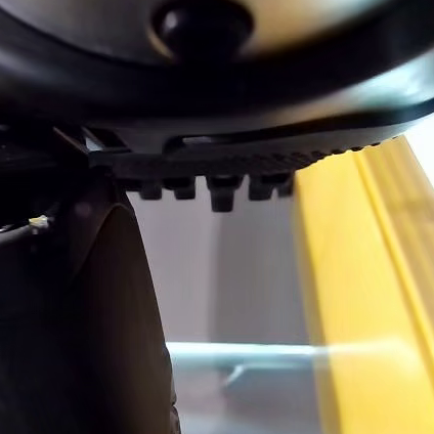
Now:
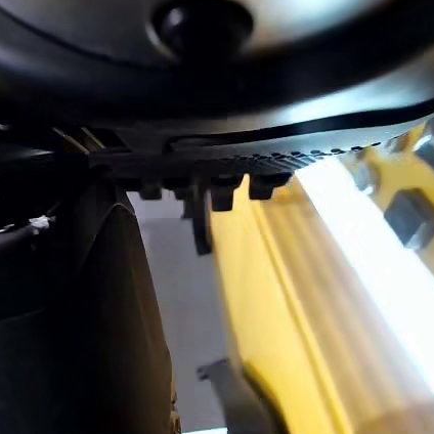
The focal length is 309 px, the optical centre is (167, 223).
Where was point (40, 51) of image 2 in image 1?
on the gripper
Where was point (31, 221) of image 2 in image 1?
on the gripper
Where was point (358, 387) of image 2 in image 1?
out of view
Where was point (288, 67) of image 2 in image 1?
on the gripper
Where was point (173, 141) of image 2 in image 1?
on the gripper
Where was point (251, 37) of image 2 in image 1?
on the gripper
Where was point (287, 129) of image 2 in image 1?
on the gripper
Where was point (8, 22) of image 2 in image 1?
on the gripper
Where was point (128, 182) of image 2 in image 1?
on the gripper
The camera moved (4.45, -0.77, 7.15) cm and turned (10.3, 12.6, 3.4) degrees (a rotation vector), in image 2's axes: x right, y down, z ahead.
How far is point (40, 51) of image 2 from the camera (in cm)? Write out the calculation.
In image 1: it moves with the camera, so can't triangulate
Depth by eye ≈ 4.7 cm
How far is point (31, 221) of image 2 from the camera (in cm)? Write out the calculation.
In image 1: it moves with the camera, so can't triangulate
Depth by eye ≈ 4.9 cm
